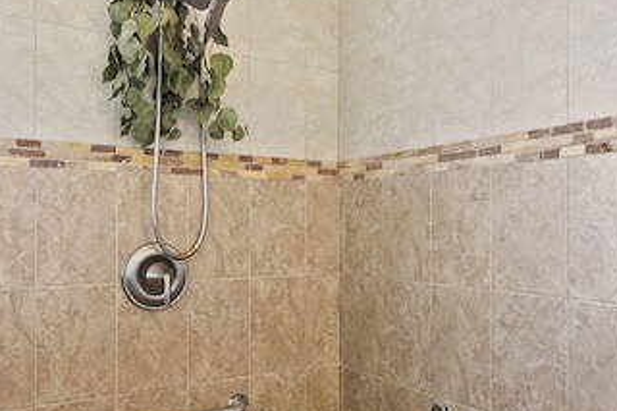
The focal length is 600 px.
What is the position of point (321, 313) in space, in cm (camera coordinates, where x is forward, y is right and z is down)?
(174, 3, 32)

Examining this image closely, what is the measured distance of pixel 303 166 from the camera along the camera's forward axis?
5.69ft

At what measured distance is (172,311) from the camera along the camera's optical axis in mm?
1509

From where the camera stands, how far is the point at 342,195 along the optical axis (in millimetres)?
1774

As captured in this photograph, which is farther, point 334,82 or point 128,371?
point 334,82

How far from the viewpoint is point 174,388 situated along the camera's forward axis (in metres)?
1.50

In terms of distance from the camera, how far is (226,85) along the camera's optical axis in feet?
5.21

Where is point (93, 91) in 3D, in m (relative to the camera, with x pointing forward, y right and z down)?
(1.44, -0.52, -0.27)

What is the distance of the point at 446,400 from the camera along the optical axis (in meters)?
1.38

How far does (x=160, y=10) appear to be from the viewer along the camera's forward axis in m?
1.42

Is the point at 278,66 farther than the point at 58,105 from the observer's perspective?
Yes

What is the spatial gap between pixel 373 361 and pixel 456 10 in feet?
3.02

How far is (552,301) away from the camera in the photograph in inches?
45.4

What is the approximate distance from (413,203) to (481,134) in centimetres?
26

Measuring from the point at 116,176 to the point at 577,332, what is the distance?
42.2 inches

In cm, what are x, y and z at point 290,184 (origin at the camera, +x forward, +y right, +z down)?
(171, -6, -6)

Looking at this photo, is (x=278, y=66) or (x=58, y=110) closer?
(x=58, y=110)

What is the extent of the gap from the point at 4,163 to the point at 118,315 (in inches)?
17.3

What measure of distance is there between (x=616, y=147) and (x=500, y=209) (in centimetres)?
27

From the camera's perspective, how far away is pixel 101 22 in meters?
1.45

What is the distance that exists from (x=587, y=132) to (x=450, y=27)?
44 cm
